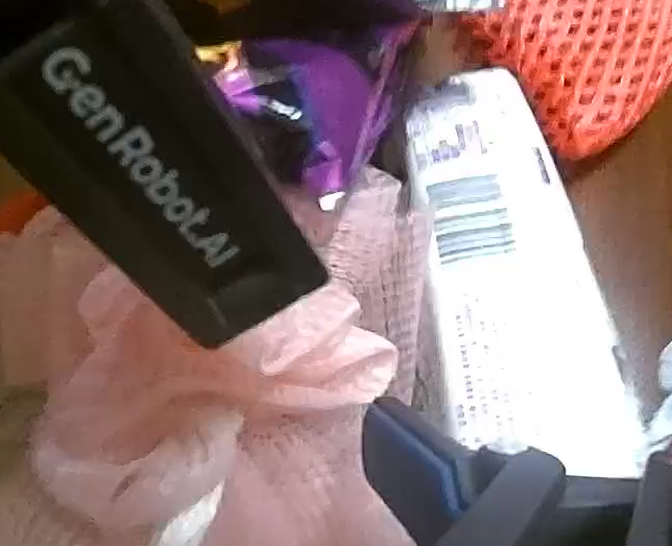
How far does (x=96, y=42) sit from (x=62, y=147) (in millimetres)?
16

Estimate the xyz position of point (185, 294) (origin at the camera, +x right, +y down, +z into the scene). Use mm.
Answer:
(-24, 4, 125)

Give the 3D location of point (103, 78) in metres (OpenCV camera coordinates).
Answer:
(-0.028, -0.024, 0.091)

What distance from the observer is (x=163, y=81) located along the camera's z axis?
96 millimetres

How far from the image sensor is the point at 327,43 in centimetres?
19.4

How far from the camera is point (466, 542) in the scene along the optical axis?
7.7cm

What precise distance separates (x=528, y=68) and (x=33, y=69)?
0.769 ft

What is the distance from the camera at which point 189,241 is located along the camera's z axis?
117mm

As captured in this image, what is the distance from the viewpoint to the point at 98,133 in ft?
0.32

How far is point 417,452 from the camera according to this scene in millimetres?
109

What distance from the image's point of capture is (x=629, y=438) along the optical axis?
0.635 ft

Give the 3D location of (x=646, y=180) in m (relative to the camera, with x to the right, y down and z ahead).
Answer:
(0.129, -0.035, 0.298)

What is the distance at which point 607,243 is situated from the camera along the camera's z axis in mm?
288

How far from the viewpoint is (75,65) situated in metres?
0.09
